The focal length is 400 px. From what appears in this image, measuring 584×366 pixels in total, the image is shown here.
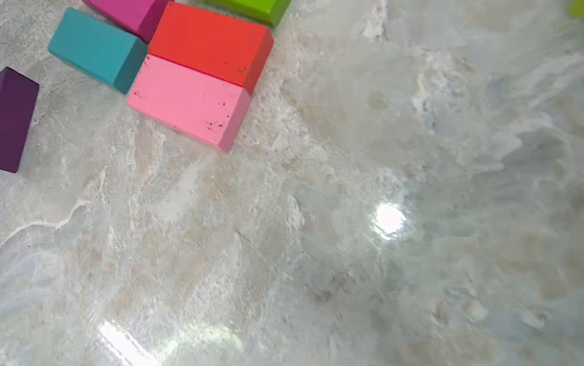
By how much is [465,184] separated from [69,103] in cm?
21.4

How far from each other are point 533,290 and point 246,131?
0.13 m

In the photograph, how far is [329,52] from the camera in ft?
0.66

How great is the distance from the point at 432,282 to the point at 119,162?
161 mm

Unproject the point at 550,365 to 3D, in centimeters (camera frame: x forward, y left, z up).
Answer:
(16.9, -8.5, -5.9)

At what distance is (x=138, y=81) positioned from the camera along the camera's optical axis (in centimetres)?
19.9

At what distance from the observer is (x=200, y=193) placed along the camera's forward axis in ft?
0.65

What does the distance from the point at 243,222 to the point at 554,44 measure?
140 millimetres

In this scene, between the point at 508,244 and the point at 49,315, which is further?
the point at 49,315

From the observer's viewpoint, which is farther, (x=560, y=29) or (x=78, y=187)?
(x=78, y=187)

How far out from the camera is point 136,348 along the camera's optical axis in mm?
191

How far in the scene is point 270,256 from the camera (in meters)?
0.19

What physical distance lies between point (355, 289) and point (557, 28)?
12.4 centimetres

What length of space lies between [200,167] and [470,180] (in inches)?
4.60

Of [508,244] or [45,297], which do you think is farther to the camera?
[45,297]

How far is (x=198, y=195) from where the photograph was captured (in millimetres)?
199

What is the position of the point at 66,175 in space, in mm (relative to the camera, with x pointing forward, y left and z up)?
(214, 136, 4)

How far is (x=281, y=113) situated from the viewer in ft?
0.65

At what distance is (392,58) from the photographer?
0.20 meters

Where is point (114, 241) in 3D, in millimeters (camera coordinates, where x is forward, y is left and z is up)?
(202, 97, -31)

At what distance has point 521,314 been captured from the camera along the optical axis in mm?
173
